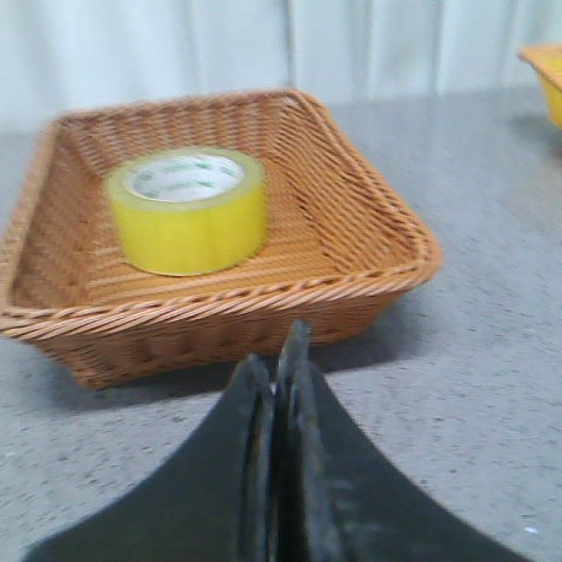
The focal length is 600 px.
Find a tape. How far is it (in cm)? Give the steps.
Pixel: (188, 205)
Endpoints: (114, 220), (264, 202)
Size in pixels = √((264 - 114)² + (220 - 202)²) = 151 px
True size ≈ 10.3 cm
Distance from the camera = focal length · true size / size in pixels = 600 · 10.3 / 151 = 40.9 cm
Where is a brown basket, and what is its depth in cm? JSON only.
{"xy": [346, 248], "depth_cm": 41.3}
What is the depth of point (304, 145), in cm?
53.1
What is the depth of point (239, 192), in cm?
40.6
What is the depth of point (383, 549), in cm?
6.0
